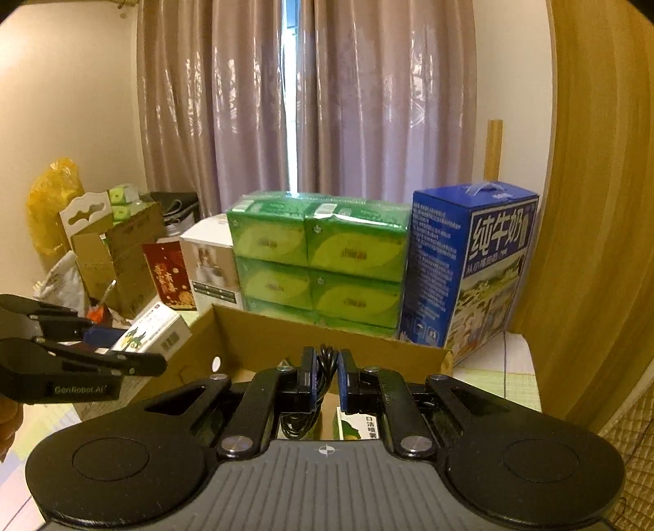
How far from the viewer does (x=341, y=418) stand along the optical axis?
33.0 centimetres

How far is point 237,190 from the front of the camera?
1.148 m

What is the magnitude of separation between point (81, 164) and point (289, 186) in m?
1.082

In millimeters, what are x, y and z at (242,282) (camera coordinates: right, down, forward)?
(-131, 4, 469)

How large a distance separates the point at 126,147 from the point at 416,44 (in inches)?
58.88

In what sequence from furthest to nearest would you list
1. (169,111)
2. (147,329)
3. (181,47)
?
(169,111) > (181,47) > (147,329)

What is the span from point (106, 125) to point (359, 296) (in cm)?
162.4

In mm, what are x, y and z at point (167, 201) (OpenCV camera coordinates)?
(-793, -398, 1347)

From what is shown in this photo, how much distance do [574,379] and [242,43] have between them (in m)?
1.457

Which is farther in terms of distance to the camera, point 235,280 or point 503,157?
point 503,157

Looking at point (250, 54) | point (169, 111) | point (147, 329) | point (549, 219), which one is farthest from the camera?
point (169, 111)

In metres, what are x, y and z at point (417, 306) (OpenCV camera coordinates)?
(0.126, 0.036, 0.408)

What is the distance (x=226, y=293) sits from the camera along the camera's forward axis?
0.493 meters

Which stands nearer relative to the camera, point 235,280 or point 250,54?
point 235,280

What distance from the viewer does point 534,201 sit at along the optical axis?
1.206 feet

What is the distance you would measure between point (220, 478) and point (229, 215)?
15.94 inches

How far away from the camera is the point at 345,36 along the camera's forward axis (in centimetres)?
78.5

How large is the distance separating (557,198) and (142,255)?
50.87 inches

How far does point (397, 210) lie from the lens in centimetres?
37.0

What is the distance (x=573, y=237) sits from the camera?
36.0 cm

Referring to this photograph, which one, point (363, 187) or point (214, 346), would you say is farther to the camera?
point (363, 187)

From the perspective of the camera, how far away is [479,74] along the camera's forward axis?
0.696 m

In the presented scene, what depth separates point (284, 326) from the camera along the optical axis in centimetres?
37.8
